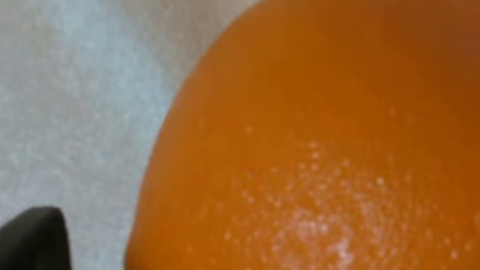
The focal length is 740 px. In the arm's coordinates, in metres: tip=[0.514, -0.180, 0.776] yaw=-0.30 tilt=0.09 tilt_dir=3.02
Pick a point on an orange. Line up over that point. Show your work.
Orange: pixel (394, 172)
Spot straight below the gripper: (342, 132)
Offset right in the picture ≈ 0.007 m
Offset up in the picture ≈ 0.028 m, ignoring height (the point only appears below the landing spot because of the viewpoint)
Picture right, in the arm's axes = (cos(yaw), sin(yaw)) = (cos(-0.30), sin(-0.30)) = (0.955, -0.296)
Picture up, in the arm's axes = (-sin(yaw), cos(yaw)) = (0.296, 0.955)
Move = offset right × picture right + offset up × picture up = 0.007 × (0.955, -0.296) + 0.028 × (0.296, 0.955) = (0.015, 0.025) m
Target = tip + move = (0.514, -0.180) + (0.015, 0.025) = (0.529, -0.155) m
Distance to move = √(0.015² + 0.025²) = 0.029 m
Lined up before moving (within 0.02 m)? 0.029 ≥ 0.02, so no
